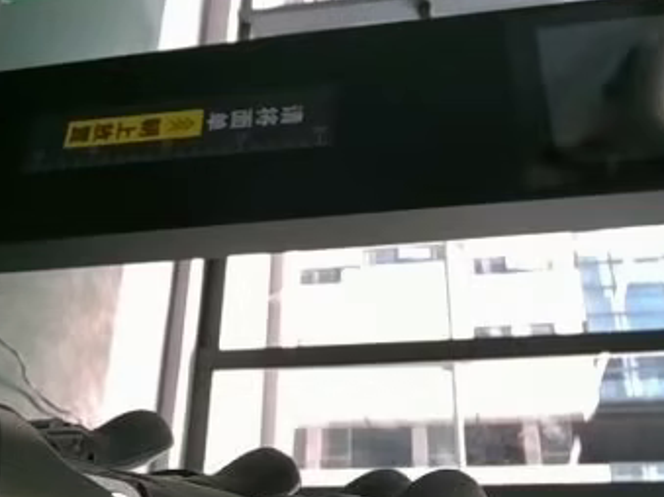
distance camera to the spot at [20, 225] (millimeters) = 521
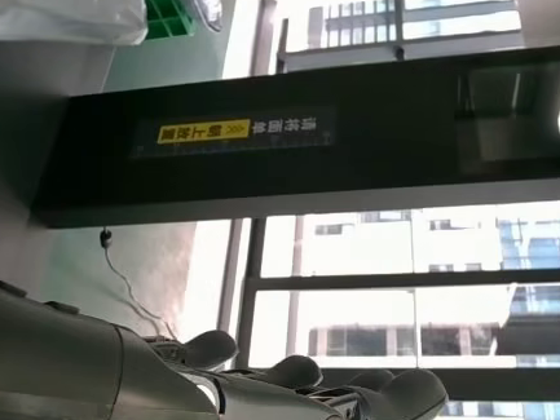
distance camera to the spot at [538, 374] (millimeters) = 3053
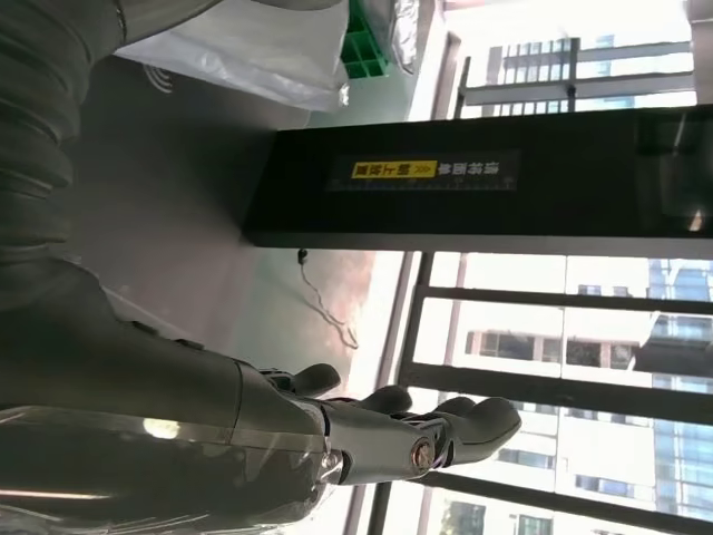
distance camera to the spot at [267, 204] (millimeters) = 565
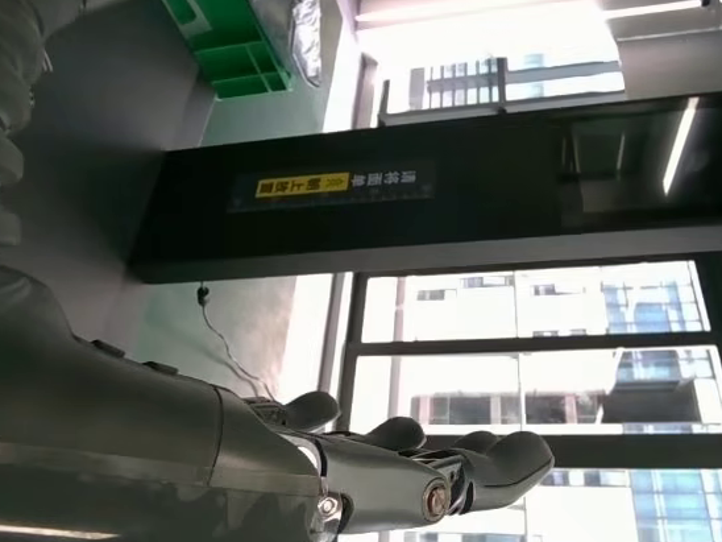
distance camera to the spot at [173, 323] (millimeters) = 663
